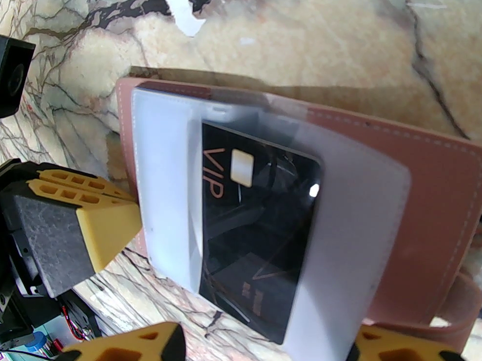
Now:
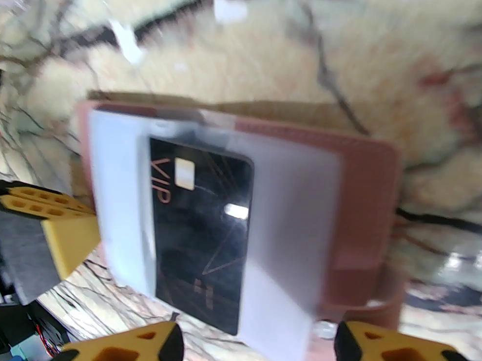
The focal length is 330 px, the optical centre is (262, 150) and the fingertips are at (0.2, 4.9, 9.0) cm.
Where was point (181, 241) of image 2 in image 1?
[232, 241]
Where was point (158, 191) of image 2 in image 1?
[210, 184]
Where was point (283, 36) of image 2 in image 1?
[373, 13]
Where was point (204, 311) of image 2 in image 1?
[250, 316]
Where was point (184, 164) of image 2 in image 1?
[242, 157]
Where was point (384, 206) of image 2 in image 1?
[470, 216]
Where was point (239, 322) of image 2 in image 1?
[286, 332]
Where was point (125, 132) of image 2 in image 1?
[174, 115]
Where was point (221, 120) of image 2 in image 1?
[290, 108]
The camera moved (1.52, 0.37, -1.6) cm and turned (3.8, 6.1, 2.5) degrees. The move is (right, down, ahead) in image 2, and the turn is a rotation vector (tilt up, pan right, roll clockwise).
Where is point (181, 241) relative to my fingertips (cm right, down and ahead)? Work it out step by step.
In image 1: (232, 241)
Lens distortion: too large to triangulate
Estimated depth ≈ 13.1 cm
Right of the camera ≈ -3.4 cm
Down from the camera ≈ 3.8 cm
From the fingertips = (right, down, depth) - fingertips = (-3.4, 3.8, 13.1) - (0.2, 4.9, 9.0) = (-3.6, -1.1, 4.1) cm
Between the fingers? no
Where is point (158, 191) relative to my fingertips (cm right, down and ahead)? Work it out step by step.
In image 1: (210, 184)
Lens distortion: too large to triangulate
Estimated depth ≈ 13.1 cm
Right of the camera ≈ -4.3 cm
Down from the camera ≈ 1.7 cm
From the fingertips = (right, down, depth) - fingertips = (-4.3, 1.7, 13.1) - (0.2, 4.9, 9.0) = (-4.5, -3.2, 4.1) cm
Between the fingers? no
